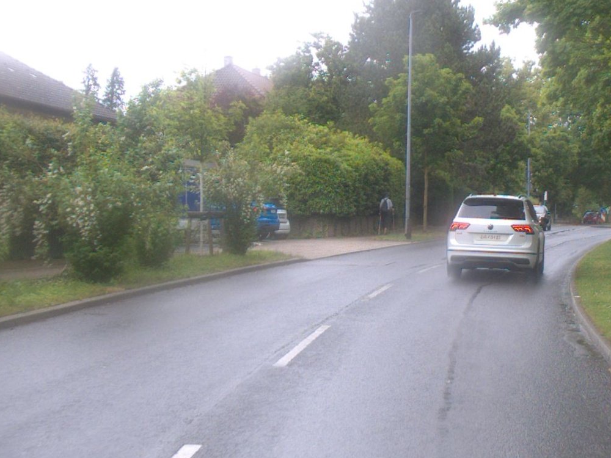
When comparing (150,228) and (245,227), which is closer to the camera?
(150,228)

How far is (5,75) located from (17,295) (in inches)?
1385

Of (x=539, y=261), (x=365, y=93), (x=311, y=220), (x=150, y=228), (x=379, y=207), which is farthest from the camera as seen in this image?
(x=365, y=93)

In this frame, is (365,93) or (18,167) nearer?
(18,167)

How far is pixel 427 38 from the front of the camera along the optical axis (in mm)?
48315

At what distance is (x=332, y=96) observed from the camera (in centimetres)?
5260

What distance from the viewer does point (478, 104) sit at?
48093 millimetres

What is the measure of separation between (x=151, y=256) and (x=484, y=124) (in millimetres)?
32876

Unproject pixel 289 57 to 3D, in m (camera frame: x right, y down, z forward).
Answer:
(-0.95, -9.64, 58.01)

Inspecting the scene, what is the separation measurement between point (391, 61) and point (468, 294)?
34.1m

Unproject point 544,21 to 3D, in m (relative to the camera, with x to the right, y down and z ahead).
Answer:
(4.28, -3.55, 17.26)

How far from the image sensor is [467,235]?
1844 centimetres

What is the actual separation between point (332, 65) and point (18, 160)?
37091 millimetres

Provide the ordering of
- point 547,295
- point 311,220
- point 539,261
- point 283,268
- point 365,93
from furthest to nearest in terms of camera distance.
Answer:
1. point 365,93
2. point 311,220
3. point 283,268
4. point 539,261
5. point 547,295

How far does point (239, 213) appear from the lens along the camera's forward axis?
76.6ft

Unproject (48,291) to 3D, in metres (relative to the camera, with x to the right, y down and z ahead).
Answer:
(-3.48, 0.81, 13.92)

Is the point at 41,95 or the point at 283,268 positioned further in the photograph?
the point at 41,95

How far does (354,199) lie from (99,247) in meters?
25.7

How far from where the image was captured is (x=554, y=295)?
16.4 meters

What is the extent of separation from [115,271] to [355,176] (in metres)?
23.1

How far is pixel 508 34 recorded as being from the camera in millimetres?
19163

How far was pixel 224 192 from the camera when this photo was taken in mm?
22963

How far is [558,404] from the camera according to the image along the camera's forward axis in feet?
24.7
